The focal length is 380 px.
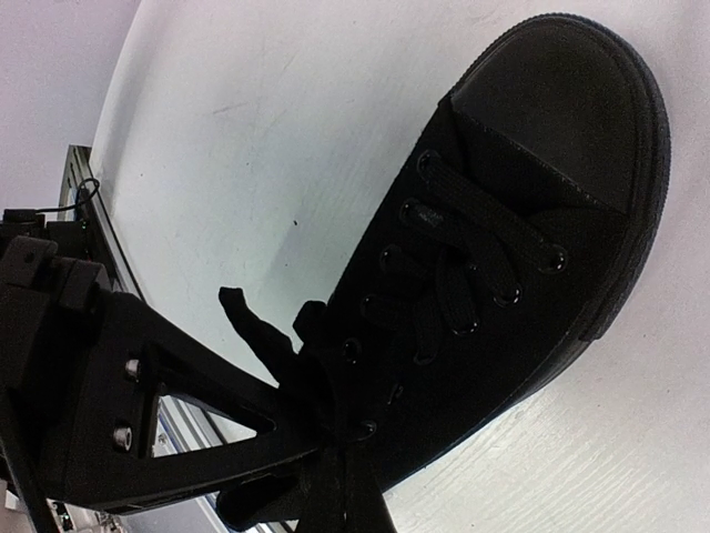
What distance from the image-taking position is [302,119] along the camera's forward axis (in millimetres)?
205

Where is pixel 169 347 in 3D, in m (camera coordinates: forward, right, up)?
(0.110, -0.056, -0.025)

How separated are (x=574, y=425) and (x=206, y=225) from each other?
0.850ft

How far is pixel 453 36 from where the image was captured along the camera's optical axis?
0.15 m

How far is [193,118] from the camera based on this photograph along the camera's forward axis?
0.923ft

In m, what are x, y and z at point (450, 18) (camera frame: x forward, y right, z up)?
(0.146, 0.048, 0.114)

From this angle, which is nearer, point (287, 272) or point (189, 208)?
point (287, 272)

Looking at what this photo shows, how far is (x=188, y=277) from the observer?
29.1 centimetres

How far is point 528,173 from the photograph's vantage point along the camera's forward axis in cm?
9.3

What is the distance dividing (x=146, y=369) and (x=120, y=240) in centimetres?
36.0

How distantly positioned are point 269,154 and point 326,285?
8.9 cm

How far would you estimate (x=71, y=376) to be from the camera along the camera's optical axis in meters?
0.09

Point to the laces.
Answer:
(466, 261)

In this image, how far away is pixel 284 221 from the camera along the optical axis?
0.22 metres

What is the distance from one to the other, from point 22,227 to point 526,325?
0.48 metres

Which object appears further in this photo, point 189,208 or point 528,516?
point 189,208

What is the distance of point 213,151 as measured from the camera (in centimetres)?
26.2

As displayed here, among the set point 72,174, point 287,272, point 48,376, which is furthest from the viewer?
point 72,174
